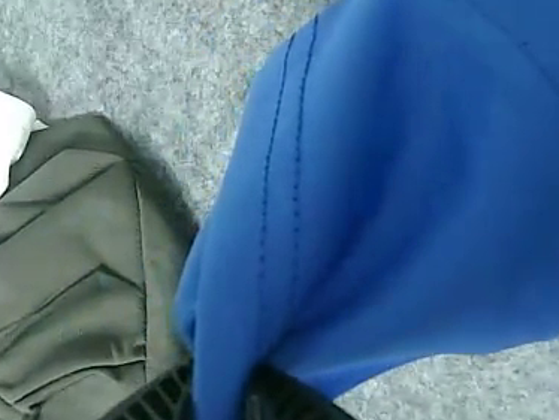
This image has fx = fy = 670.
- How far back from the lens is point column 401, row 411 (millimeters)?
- 223 millimeters
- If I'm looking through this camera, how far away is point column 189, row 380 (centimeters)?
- 12.3 centimeters
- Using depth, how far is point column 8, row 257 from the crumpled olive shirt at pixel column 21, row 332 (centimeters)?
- 2.6 centimeters
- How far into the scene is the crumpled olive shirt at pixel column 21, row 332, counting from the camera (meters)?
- 0.225 meters
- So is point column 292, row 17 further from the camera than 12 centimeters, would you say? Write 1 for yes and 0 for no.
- 1
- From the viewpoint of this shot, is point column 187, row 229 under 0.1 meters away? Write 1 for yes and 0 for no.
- 0
